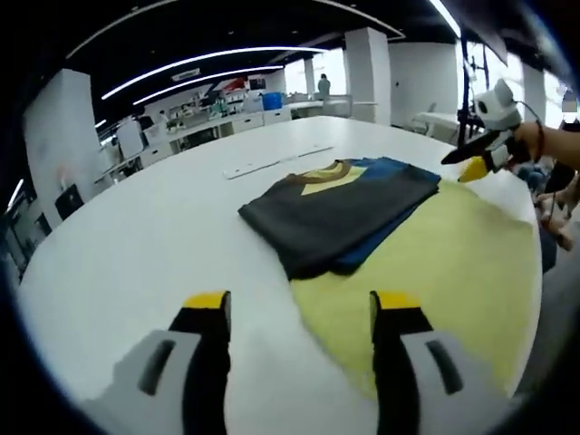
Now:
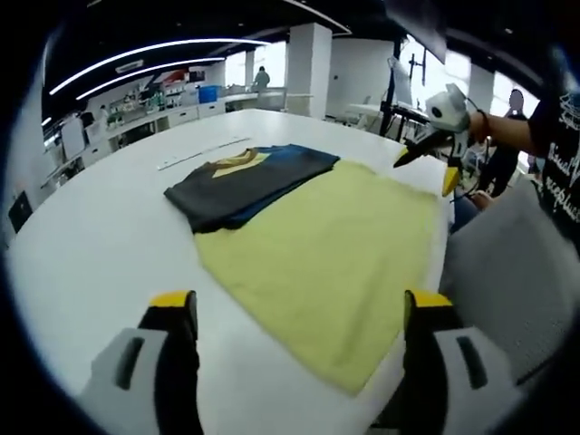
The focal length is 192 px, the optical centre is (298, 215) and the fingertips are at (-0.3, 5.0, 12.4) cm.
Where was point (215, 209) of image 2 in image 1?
[316, 243]
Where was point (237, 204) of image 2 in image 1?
[345, 238]
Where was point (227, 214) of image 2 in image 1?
[333, 252]
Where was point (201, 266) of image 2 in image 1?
[301, 325]
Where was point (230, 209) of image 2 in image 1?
[337, 246]
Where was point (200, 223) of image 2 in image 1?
[298, 265]
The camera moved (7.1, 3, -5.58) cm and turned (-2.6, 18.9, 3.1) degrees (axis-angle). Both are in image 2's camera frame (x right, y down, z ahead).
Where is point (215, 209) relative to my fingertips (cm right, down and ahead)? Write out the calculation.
Same point in image 1: (316, 243)
Lens distortion: too large to triangulate
Depth ≈ 25.3 cm
Right of the camera ≈ -11.8 cm
Down from the camera ≈ -0.8 cm
From the fingertips = (right, down, depth) − fingertips = (-11.8, -0.8, 25.3) − (-0.3, 5.0, 12.4) = (-11.5, -5.8, 12.9) cm
Between the fingers? no
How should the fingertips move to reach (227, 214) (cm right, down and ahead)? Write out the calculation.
Same point in image 1: (333, 252)
Lens distortion: too large to triangulate
Depth ≈ 24.6 cm
Right of the camera ≈ -9.7 cm
Down from the camera ≈ -0.1 cm
From the fingertips = (right, down, depth) − fingertips = (-9.7, -0.1, 24.6) − (-0.3, 5.0, 12.4) = (-9.4, -5.1, 12.2) cm
Between the fingers? no
